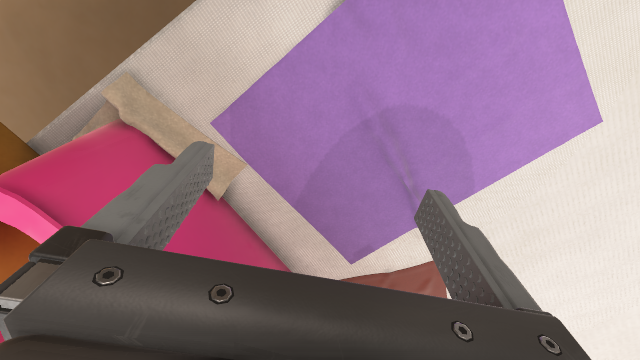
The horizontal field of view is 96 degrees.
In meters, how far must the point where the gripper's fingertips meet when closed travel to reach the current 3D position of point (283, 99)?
0.27

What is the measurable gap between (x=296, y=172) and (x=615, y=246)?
0.59 meters

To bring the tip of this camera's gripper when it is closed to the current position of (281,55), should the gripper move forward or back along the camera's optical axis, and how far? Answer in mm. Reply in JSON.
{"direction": "forward", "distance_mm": 219}

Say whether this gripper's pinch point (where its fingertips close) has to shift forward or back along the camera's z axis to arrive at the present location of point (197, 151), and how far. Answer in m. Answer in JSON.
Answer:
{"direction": "back", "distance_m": 0.023}

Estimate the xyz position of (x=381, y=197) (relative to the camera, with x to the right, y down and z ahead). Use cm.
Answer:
(10.0, 2.8, 47.3)

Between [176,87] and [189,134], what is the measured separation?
65 mm

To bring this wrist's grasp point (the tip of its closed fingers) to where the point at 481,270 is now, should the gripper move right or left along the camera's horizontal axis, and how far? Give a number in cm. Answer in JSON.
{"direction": "right", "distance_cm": 5.7}

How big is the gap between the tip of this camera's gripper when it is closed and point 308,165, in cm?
29.3

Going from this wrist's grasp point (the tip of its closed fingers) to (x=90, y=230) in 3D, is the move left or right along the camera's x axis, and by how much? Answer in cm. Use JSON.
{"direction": "left", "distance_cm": 5.9}

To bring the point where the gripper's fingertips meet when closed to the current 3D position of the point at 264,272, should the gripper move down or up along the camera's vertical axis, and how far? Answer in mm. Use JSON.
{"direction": "down", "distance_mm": 18}

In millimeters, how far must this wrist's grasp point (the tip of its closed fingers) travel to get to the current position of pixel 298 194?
318

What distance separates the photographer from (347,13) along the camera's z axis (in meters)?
0.34

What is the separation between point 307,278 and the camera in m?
0.06

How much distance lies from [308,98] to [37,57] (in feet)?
4.12

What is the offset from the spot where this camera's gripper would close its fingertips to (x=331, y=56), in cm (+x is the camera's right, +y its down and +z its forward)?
(1.4, -16.0, 21.9)

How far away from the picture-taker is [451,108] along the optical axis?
405mm

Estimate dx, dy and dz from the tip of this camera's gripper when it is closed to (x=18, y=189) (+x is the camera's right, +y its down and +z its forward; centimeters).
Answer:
(-24.0, 0.6, 7.9)

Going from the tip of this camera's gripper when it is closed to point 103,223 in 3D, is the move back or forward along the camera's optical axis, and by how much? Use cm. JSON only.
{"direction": "back", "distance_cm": 7.2}

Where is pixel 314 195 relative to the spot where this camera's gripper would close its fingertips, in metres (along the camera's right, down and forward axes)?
(-0.009, 0.023, 0.317)

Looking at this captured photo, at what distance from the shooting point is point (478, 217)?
494mm
